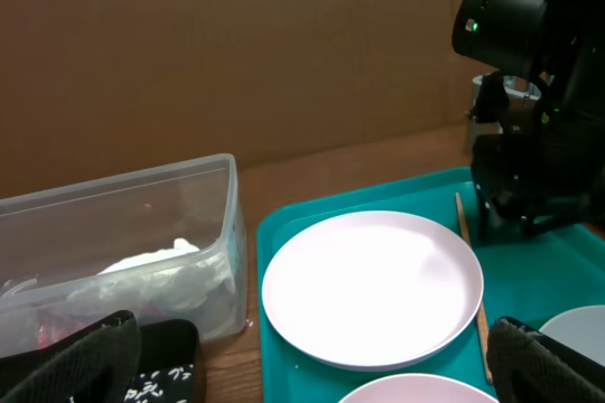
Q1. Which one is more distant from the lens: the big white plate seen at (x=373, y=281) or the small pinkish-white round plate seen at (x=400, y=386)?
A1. the big white plate

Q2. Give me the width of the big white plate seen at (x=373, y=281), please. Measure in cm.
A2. 18.0 centimetres

